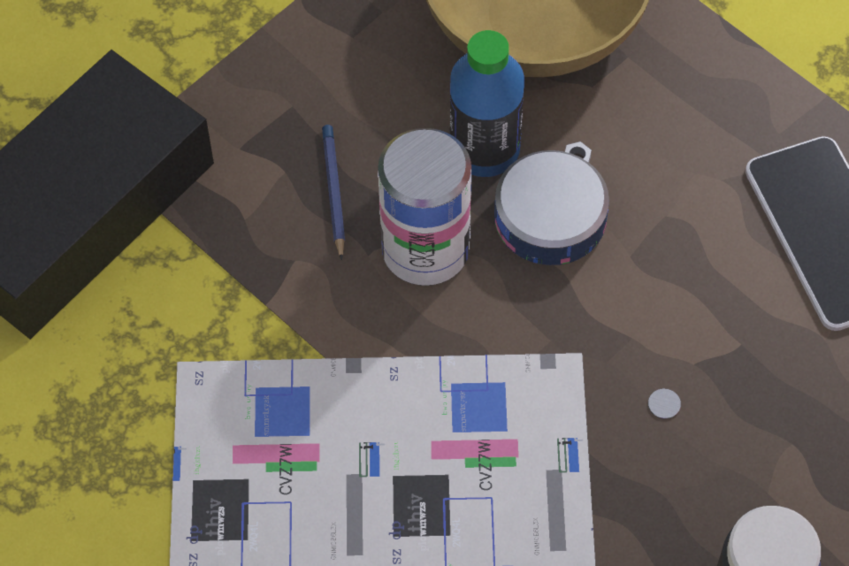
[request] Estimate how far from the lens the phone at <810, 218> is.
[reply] Maybe 1.64 m.
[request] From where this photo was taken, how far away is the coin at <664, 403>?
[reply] Approximately 1.57 m.
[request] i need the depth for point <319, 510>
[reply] Point <319, 510> sits about 1.53 m away.
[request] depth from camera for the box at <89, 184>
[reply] I'd say 1.59 m.
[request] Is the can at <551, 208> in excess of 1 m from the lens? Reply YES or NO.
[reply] YES
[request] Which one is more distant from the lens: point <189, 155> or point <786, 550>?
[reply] It's point <189, 155>.
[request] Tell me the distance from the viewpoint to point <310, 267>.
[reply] About 1.63 m from the camera.
